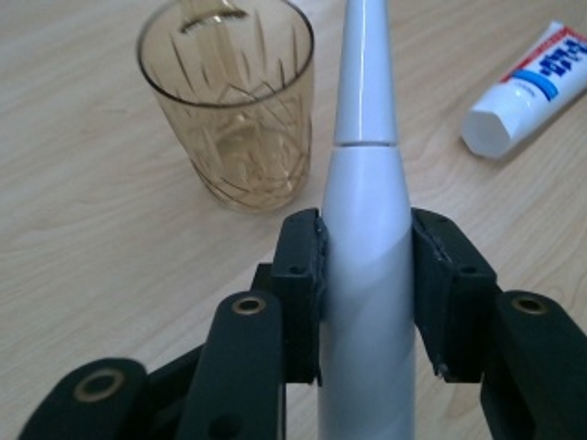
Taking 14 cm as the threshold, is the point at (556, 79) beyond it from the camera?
yes
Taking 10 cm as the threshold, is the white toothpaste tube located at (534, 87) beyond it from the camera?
yes
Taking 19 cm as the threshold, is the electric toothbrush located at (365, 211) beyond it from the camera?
no
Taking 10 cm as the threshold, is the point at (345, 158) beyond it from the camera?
no
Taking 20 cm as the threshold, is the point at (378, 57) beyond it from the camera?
no
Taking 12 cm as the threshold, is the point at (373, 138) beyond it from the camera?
no
